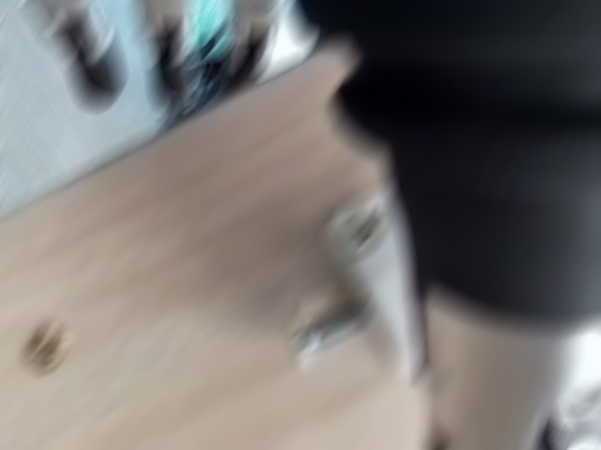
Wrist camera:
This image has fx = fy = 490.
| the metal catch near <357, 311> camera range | 0.111m |
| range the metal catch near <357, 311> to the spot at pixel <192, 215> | 0.042m |
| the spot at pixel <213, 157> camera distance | 0.104m |
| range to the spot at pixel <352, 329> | 0.111m |
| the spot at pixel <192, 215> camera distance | 0.108m |
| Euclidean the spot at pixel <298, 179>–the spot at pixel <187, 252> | 0.031m |
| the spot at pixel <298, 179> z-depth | 0.104m |
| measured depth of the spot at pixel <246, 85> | 0.108m |
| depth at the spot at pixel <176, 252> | 0.111m |
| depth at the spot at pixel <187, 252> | 0.111m |
